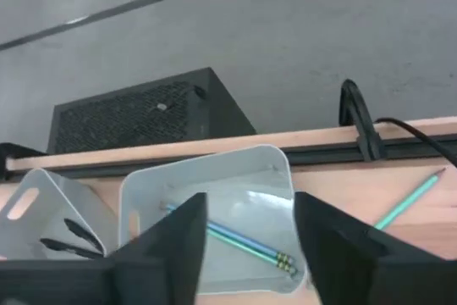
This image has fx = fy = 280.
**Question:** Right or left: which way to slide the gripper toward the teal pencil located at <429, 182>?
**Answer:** My answer: right.

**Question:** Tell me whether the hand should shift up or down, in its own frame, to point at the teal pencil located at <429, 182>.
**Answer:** Move the gripper down.

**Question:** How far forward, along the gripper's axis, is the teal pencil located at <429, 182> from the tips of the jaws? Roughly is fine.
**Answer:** Roughly 16cm ahead of the tips.

